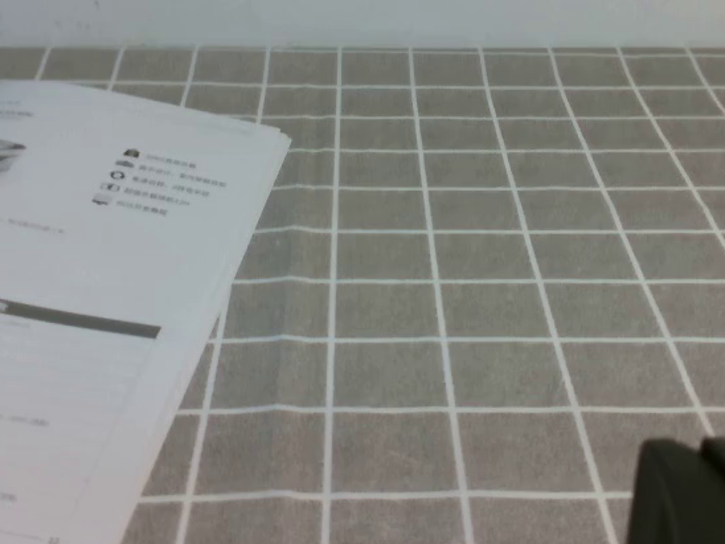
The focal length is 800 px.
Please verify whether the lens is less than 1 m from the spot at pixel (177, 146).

yes

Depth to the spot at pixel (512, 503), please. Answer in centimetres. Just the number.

28.3

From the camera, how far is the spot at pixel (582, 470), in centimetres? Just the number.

29.5

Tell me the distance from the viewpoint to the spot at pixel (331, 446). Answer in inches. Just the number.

11.7

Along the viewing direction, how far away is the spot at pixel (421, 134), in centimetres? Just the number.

47.2

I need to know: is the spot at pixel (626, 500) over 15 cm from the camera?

yes

